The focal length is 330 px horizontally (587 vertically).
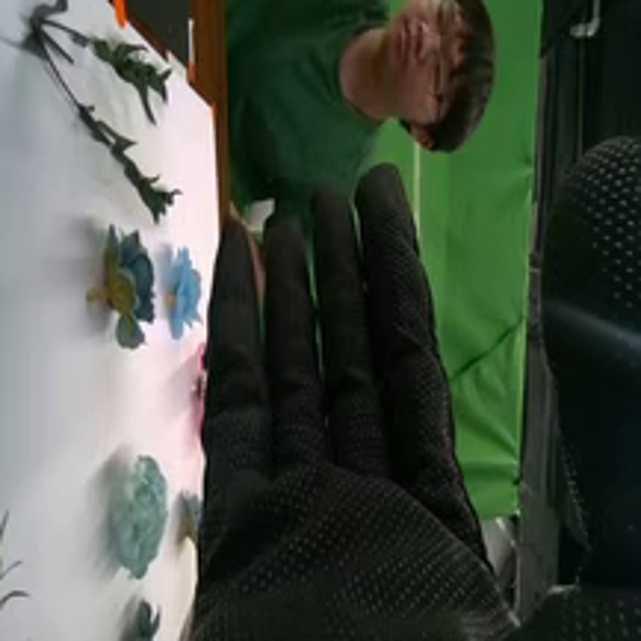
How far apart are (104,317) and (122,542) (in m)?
0.081

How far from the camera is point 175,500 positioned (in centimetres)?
30.8

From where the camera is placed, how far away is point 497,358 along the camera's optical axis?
1.348 metres

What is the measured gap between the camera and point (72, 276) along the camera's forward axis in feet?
0.616

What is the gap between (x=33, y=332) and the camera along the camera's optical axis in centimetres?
16.4

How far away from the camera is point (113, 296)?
0.210 m

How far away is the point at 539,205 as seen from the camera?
2.222 m

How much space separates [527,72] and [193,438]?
1481mm

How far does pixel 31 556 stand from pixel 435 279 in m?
1.345

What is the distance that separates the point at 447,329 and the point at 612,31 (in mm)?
1440

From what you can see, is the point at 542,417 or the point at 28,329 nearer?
the point at 28,329

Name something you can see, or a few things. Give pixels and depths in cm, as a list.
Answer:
- pale green flower (140, 515): 21.1 cm

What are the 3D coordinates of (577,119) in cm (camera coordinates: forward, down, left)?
(195.8, -67.8, -154.1)

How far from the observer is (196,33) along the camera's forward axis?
0.364 m

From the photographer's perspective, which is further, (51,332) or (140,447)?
(140,447)

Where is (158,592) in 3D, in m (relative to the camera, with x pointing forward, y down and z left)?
(0.275, 0.126, 0.134)

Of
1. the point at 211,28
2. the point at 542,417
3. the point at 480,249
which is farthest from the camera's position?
the point at 542,417

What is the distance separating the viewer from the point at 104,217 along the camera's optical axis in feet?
0.707
